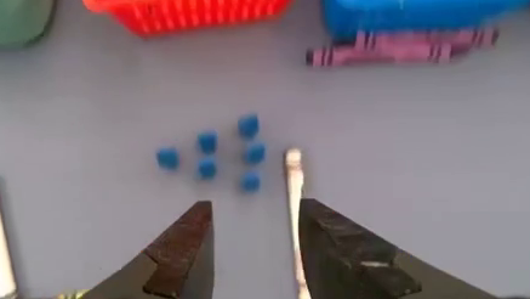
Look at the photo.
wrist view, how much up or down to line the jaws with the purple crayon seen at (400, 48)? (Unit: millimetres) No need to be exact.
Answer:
up 35 millimetres
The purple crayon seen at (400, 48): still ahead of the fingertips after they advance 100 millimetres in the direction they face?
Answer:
yes
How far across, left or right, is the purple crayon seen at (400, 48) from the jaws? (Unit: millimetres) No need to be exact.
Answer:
right 91 millimetres
